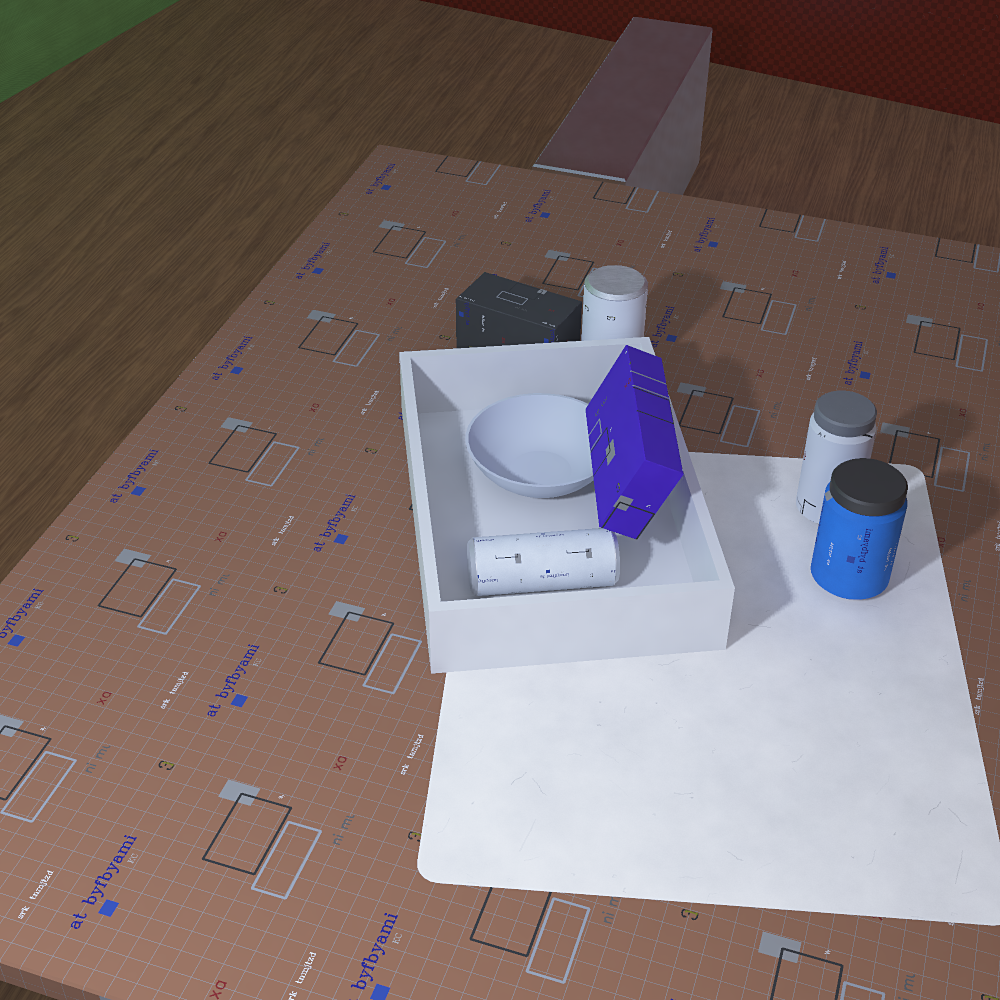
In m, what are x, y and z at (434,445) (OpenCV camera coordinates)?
(-0.067, -0.056, 1.529)

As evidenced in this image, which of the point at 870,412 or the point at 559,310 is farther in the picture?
the point at 559,310

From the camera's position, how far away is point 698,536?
4.404 ft

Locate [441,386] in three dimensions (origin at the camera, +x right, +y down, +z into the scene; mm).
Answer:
(-61, -118, 1551)

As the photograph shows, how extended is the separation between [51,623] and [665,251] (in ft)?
2.899

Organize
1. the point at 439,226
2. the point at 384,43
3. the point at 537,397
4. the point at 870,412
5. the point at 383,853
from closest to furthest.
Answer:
1. the point at 383,853
2. the point at 870,412
3. the point at 537,397
4. the point at 439,226
5. the point at 384,43

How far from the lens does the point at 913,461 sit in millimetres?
1519

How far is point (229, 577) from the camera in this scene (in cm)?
138.2

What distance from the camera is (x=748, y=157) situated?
3396mm

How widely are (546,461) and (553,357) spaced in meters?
0.116

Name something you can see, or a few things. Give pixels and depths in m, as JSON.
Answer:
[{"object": "box", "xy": [632, 443], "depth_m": 1.336}]

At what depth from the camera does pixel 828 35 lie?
3600 millimetres

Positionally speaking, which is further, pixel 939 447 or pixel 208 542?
pixel 939 447

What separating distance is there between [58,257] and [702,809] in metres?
2.269

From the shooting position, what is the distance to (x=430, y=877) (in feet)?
3.710

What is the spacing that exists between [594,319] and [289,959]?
2.453 ft

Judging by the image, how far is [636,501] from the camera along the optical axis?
52.31 inches

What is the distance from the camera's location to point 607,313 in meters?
1.540
